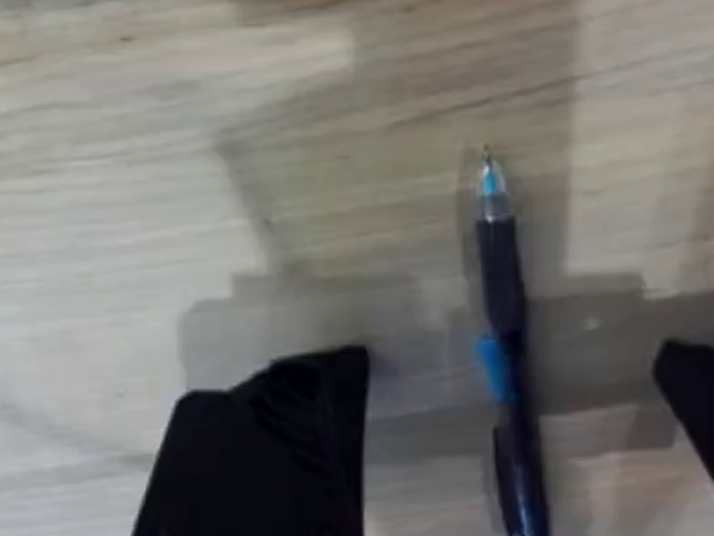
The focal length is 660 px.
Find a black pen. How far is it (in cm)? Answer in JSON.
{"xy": [503, 288], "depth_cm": 19.4}
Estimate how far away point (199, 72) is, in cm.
16.8
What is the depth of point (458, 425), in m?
0.219
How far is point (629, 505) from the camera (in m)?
0.239
